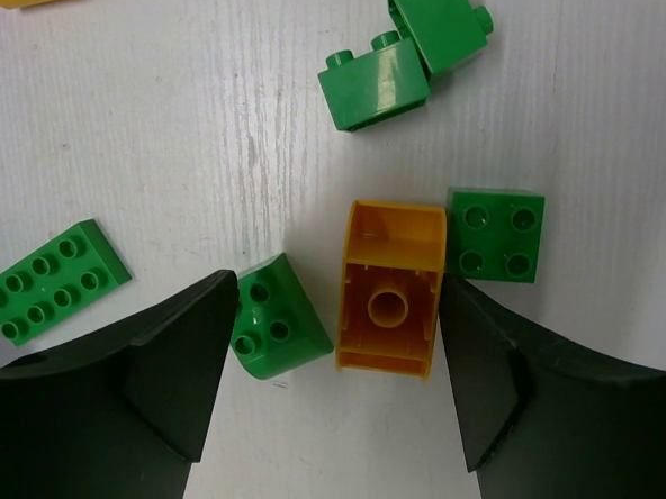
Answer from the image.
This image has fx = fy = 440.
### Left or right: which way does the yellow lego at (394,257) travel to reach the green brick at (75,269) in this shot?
left

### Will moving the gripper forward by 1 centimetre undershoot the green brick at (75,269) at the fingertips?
yes

